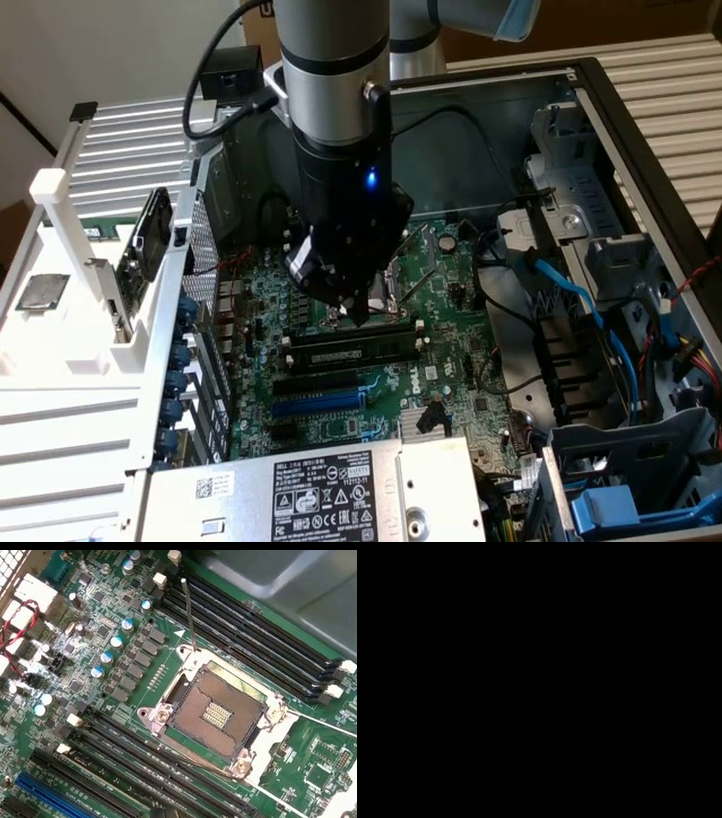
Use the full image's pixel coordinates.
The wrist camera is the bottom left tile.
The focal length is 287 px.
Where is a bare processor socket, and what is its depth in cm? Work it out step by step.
Pixel: (216, 709)
Edges: (184, 694), (250, 734)
Size in the image = √((250 - 184)² + (734 - 694)²) = 77 px
True size ≈ 5.8 cm
Depth = focal length × true size / size in the image = 287 × 5.8 / 77 = 21.6 cm
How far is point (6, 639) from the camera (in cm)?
20.0
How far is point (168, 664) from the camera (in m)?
0.217
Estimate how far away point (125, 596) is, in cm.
21.7
